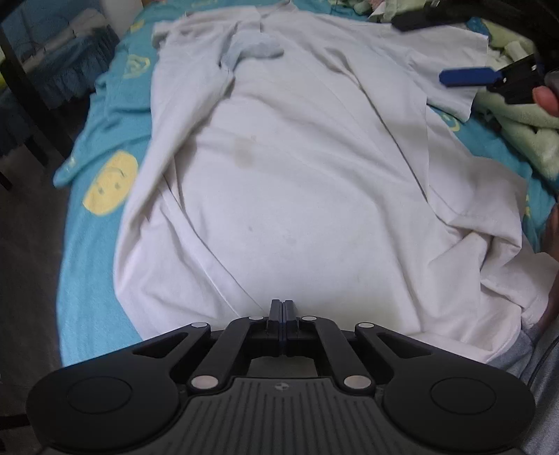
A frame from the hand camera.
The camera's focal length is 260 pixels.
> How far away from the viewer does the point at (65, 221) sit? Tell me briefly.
From where the picture was taken, the point at (65, 221) is about 225 millimeters away.
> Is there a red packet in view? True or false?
false
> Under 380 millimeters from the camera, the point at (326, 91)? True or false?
true
